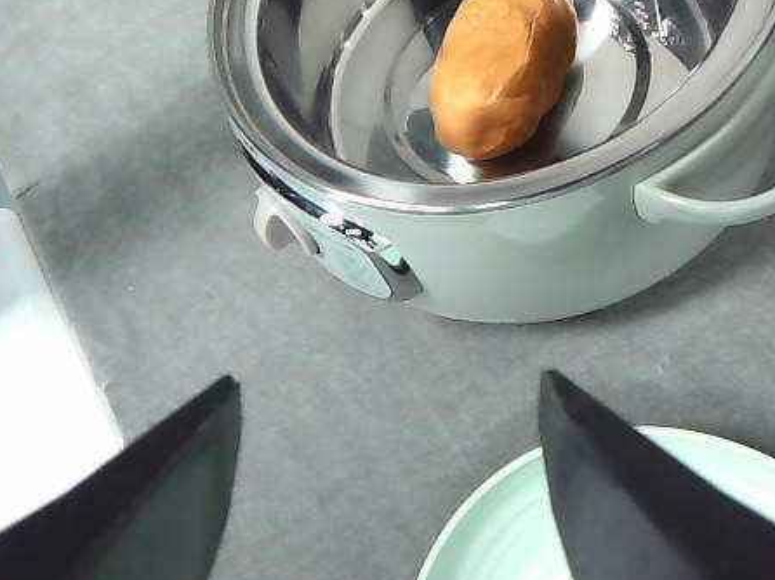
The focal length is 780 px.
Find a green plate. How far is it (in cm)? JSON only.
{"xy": [494, 573], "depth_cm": 33.2}
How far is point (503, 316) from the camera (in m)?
0.347
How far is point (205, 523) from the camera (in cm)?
10.5
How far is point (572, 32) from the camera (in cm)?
36.6
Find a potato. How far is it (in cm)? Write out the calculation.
Location: (508, 47)
Endpoints: (444, 43), (562, 88)
Span in pixels = √((562 − 444)² + (88 − 43)²) = 126 px
Real span ≈ 5.9 cm
Depth = focal length × real span / span in pixels = 780 × 5.9 / 126 = 36.5 cm
